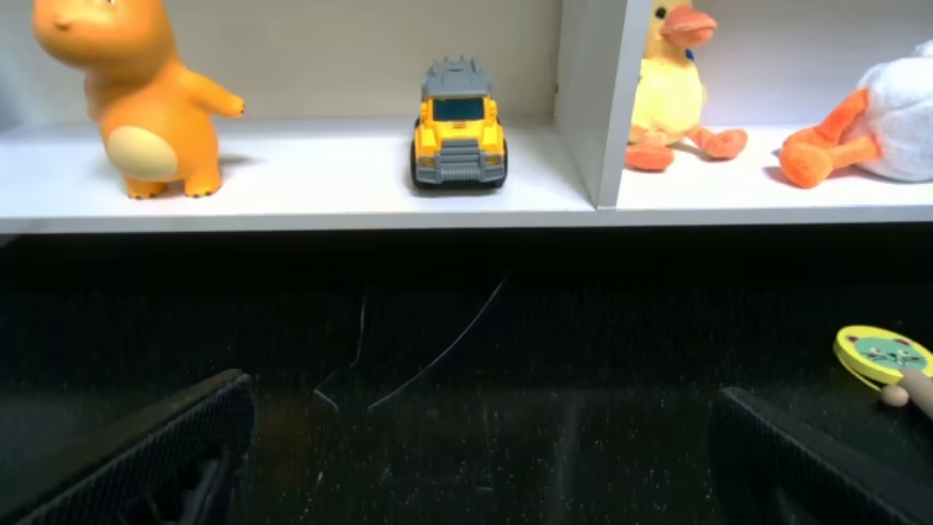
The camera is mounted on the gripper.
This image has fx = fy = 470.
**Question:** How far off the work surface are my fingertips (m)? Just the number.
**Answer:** 0.146

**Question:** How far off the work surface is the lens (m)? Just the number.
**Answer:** 0.229

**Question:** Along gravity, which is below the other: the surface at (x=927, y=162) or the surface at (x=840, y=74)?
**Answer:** surface at (x=927, y=162)

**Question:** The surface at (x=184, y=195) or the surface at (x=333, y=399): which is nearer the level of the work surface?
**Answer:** surface at (x=333, y=399)

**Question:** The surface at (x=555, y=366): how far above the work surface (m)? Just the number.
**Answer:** 0.000

